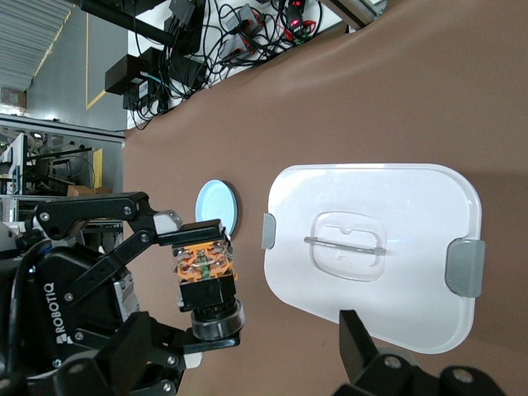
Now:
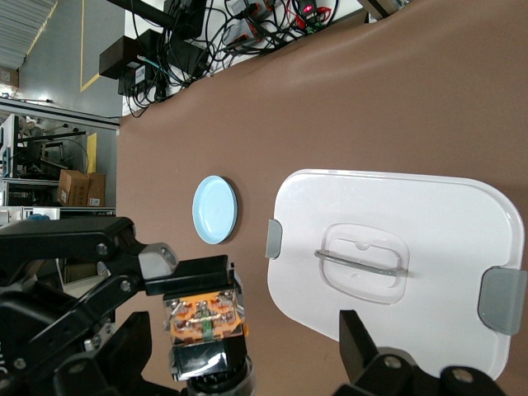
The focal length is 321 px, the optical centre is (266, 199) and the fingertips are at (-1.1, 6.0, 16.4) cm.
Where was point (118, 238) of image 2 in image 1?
[138, 204]
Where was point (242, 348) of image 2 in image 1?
[232, 287]
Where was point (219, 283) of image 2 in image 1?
[213, 235]
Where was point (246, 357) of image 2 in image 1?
[236, 299]
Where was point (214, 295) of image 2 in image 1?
[209, 244]
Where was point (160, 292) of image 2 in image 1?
[169, 243]
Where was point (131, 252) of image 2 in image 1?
[148, 214]
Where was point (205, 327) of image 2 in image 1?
[203, 270]
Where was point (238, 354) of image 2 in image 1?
[228, 291]
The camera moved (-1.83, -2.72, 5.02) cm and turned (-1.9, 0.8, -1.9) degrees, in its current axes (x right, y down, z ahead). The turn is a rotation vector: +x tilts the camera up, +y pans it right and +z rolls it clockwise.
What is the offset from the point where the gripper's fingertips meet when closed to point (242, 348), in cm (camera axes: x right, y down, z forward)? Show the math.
Same point in image 1: (232, 287)
Lens distortion: small
With the camera's turn undone = (232, 287) rotated by (1.9, -0.8, 1.9) degrees = (225, 275)
Disparity in y = 275 - 348 = -73 px
Pixels from centre = 275 - 199 = 76 px
Depth = (focal length * move down - pixels from centre * move ahead) / disparity = (321 * (-2.72) - 76 * 5.02) / (-73) = (-873.12 - 381.52) / (-73) = -1254.64 / (-73) = 17.2 cm
Right of the camera = (x - centre x) * depth / focal length = (242 - 266) * 17.2 / 321 = -1.3 cm
Down from the camera = (y - centre y) * depth / focal length = (348 - 199) * 17.2 / 321 = 8.0 cm
From the fingertips = (right, down, depth) - fingertips = (-1.3, 8.0, 17.2) - (-1.1, 6.0, 16.4) = (-0.2, 2.0, 0.8) cm
Between the fingers? no
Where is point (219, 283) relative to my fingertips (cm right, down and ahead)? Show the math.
Same point in image 1: (213, 235)
Lens distortion: small
With the camera's turn undone = (213, 235) rotated by (1.9, -0.8, 1.9) degrees = (208, 222)
Disparity in y = 222 - 283 = -61 px
Pixels from centre = 222 - 199 = 23 px
Depth = (focal length * move down - pixels from centre * move ahead) / disparity = (321 * (-2.72) - 23 * 5.02) / (-61) = (-873.12 - 115.46) / (-61) = -988.58 / (-61) = 16.2 cm
Right of the camera = (x - centre x) * depth / focal length = (219 - 266) * 16.2 / 321 = -2.4 cm
Down from the camera = (y - centre y) * depth / focal length = (283 - 199) * 16.2 / 321 = 4.2 cm
From the fingertips = (right, down, depth) - fingertips = (-2.4, 4.2, 16.2) - (-1.1, 6.0, 16.4) = (-1.3, -1.8, -0.2) cm
Between the fingers? maybe
